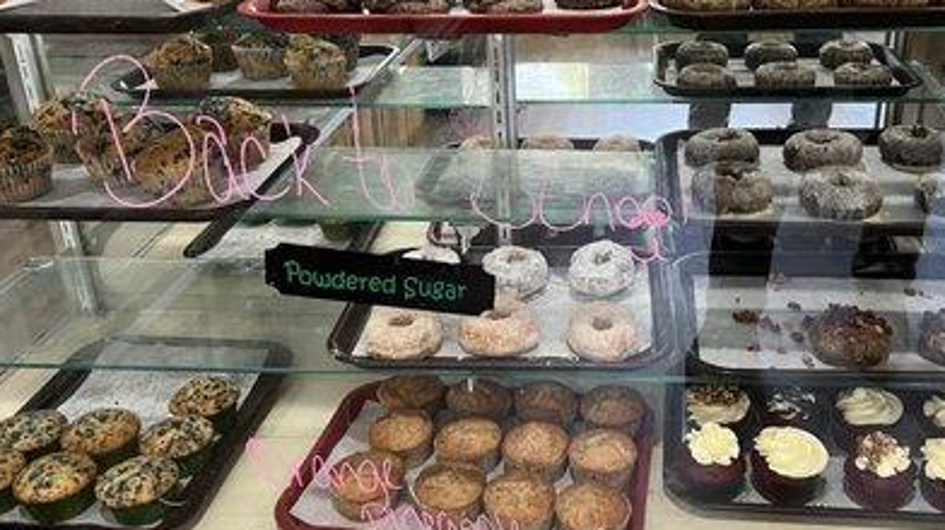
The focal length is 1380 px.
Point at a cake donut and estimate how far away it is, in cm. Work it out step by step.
Location: (500, 331)
Edge pixels: (459, 338), (538, 326)
Size in the image = sqrt((538 - 459)**2 + (338 - 326)**2) = 80 px
Physical size ~ 7.9 cm
Depth = focal length * physical size / size in the image = 1380 * 7.9 / 80 = 136.3 cm
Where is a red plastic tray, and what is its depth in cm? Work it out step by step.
Location: (456, 15)
Edge pixels: (239, 10), (644, 6)
Size in the image = sqrt((644 - 239)**2 + (10 - 6)**2) = 405 px
Physical size ~ 33.6 cm
Depth = focal length * physical size / size in the image = 1380 * 33.6 / 405 = 114.5 cm
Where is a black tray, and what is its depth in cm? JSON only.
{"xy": [876, 13], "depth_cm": 118.0}
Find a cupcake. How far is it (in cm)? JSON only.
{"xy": [8, 165], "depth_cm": 129.6}
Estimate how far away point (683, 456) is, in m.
1.32
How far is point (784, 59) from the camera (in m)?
1.48
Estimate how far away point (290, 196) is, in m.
1.32
